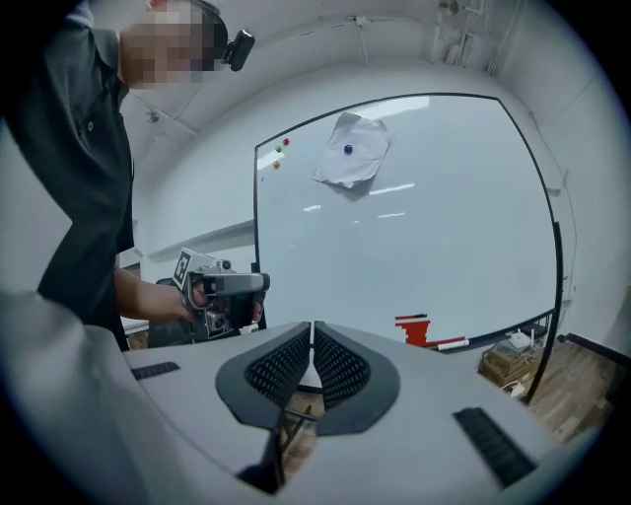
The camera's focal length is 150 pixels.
Seen from the camera, the spot at pixel column 279, row 114 lies at a depth of 1.04m.
Seen from the camera, the spot at pixel column 412, row 300 lies at a depth of 0.38m.
In camera coordinates, the spot at pixel column 270, row 192 has a depth of 0.57m.
The photo places the spot at pixel column 341, row 224 at a depth of 0.46m.
Measured from the camera, the spot at pixel column 439, row 176 is 0.34m away.
From the camera's viewpoint, the farther of the spot at pixel column 210, row 168 and the spot at pixel column 379, row 219 is the spot at pixel column 210, row 168.
